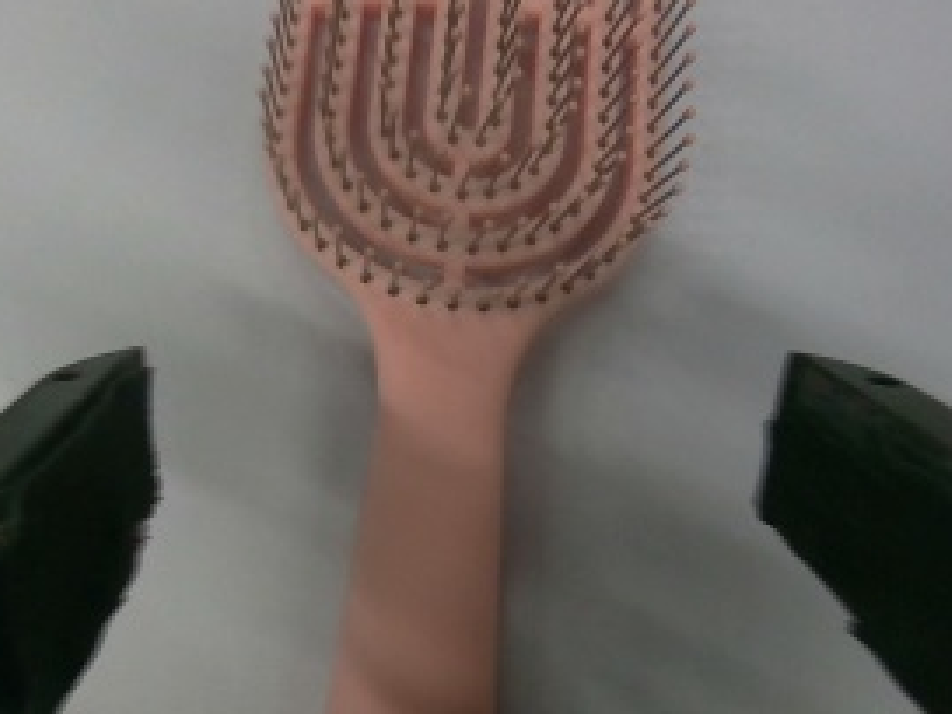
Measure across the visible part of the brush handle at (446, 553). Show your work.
True span ≈ 2.2 cm
Endpoints: (356, 548), (499, 556)
Span in pixels = √((499 − 356)² + (556 − 548)²) = 143 px
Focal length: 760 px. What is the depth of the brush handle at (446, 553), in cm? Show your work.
Distance from the camera = focal length × true span / span in pixels = 760 × 2.2 / 143 = 11.7 cm
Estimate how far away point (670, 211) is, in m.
0.14
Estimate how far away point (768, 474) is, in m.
0.09
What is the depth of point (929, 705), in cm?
6.9
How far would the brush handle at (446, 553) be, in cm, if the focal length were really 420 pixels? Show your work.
Distance from the camera = focal length × true span / span in pixels = 420 × 2.2 / 143 = 6.5 cm
